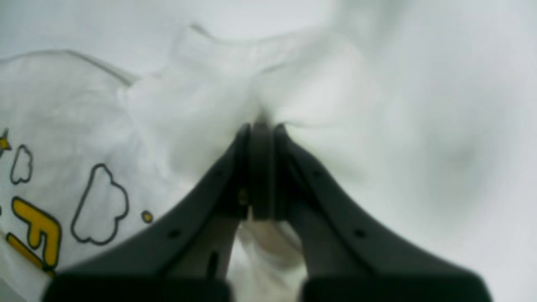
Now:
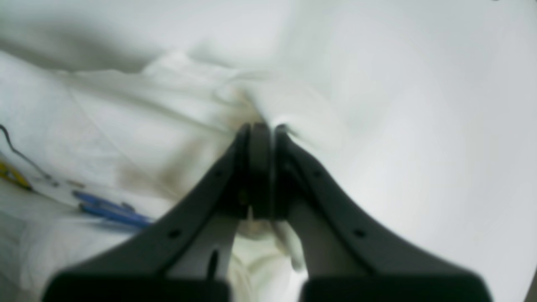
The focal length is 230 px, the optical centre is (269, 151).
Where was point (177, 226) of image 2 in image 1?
on the gripper
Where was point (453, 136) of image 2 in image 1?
out of view
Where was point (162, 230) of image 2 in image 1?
on the gripper
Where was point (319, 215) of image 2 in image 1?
on the gripper
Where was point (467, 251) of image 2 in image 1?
out of view
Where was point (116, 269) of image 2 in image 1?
on the gripper
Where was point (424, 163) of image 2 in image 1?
out of view
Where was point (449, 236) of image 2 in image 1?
out of view
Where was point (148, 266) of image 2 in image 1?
on the gripper
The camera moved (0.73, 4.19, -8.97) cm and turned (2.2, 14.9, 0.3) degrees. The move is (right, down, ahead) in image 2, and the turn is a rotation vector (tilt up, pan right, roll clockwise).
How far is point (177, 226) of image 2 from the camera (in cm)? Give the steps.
In image 1: it moves with the camera, so can't triangulate
Estimated depth ≈ 6.0 cm
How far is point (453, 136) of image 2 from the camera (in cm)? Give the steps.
In image 1: out of view, so can't triangulate
Estimated depth ≈ 24.8 cm
